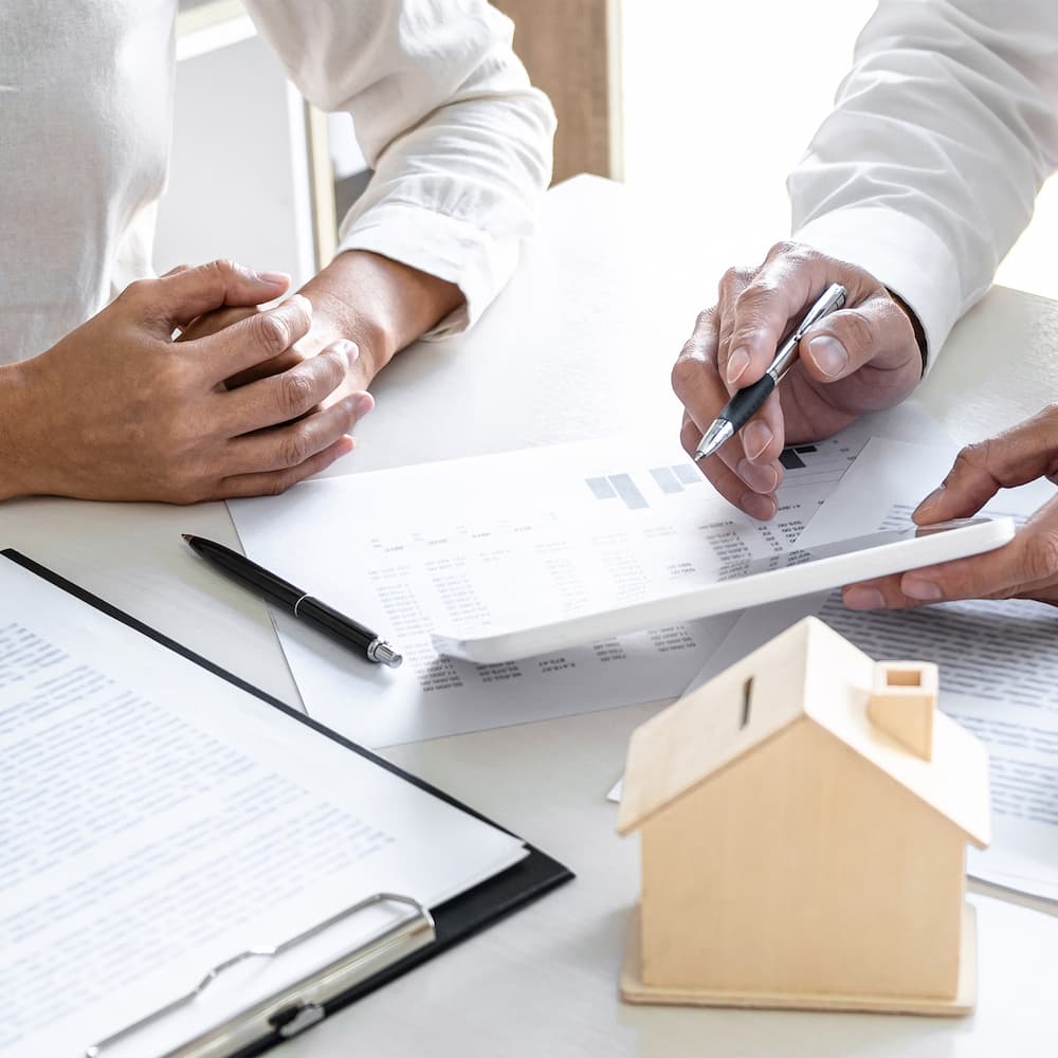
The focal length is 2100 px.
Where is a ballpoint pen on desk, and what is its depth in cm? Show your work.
Position in the image: (297, 601)
Edges: (181, 533), (399, 662)
Apparent size = sqrt((399 - 181)^2 + (662 - 533)^2) = 253 px
Real size ≈ 11.0 cm
Depth = focal length * real size / apparent size = 2100 * 11.0 / 253 = 91.3 cm
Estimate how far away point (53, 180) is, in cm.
122.9
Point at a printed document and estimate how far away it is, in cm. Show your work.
Position in the image: (509, 565)
Edges: (276, 618), (837, 480)
Apparent size = sqrt((837 - 276)^2 + (618 - 480)^2) = 578 px
Real size ≈ 26.3 cm
Depth = focal length * real size / apparent size = 2100 * 26.3 / 578 = 95.6 cm
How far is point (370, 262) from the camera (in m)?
1.167
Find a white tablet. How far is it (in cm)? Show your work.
Position in the image: (746, 589)
Edges: (441, 653), (1013, 526)
Apparent size = sqrt((1013 - 441)^2 + (653 - 526)^2) = 586 px
Real size ≈ 23.1 cm
Depth = focal length * real size / apparent size = 2100 * 23.1 / 586 = 82.8 cm
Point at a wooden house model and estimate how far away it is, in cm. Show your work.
Position in the image: (805, 837)
Edges: (770, 1005), (850, 643)
Apparent size = sqrt((850 - 770)^2 + (1005 - 643)^2) = 371 px
Real size ≈ 12.6 cm
Depth = focal length * real size / apparent size = 2100 * 12.6 / 371 = 71.3 cm
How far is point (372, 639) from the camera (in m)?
0.889
